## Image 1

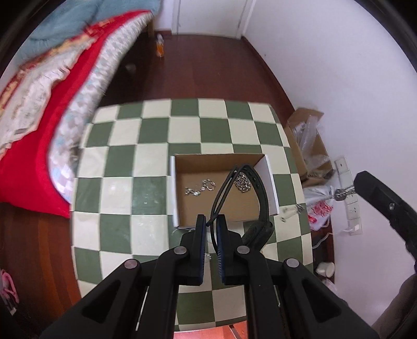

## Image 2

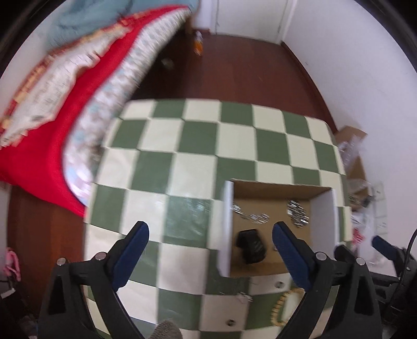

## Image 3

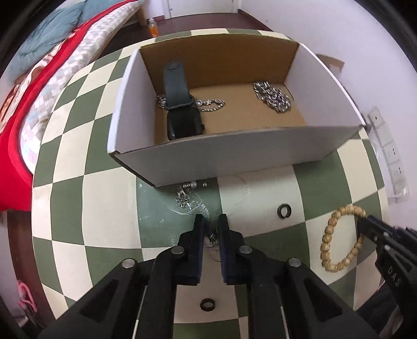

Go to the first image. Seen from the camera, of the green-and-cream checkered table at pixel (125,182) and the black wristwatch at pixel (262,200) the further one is the green-and-cream checkered table.
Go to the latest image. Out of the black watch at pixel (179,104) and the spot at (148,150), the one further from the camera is the black watch at pixel (179,104).
